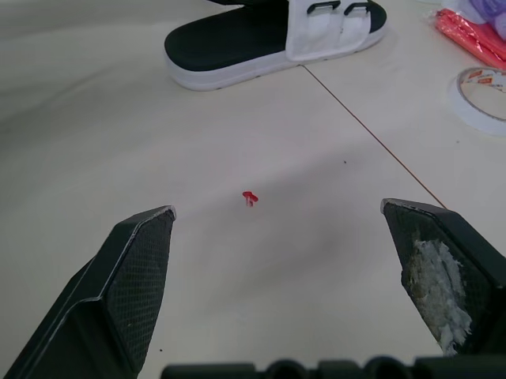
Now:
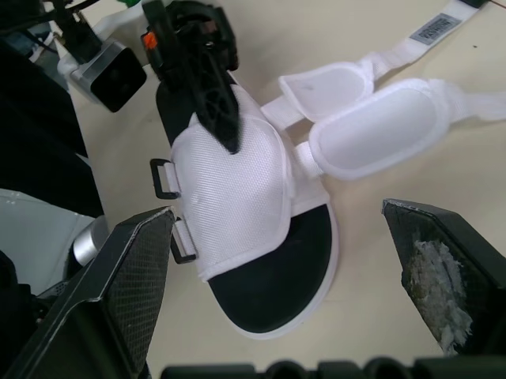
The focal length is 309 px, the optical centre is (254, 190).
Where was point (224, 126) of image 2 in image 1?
moved
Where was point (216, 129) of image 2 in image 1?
moved
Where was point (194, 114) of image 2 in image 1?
moved
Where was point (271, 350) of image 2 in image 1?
out of view
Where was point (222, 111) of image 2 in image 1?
moved
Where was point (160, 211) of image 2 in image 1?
on the gripper
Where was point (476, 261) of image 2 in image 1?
on the gripper
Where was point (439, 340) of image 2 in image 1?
on the gripper
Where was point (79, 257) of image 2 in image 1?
out of view
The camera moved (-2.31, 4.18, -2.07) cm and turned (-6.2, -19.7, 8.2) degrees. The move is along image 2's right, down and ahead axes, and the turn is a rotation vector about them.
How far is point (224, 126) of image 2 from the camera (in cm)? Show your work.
Same point in image 1: it moved, so can't triangulate
Depth: about 19.0 cm
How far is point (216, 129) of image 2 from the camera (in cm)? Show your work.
Same point in image 1: it moved, so can't triangulate
Depth: about 19.0 cm
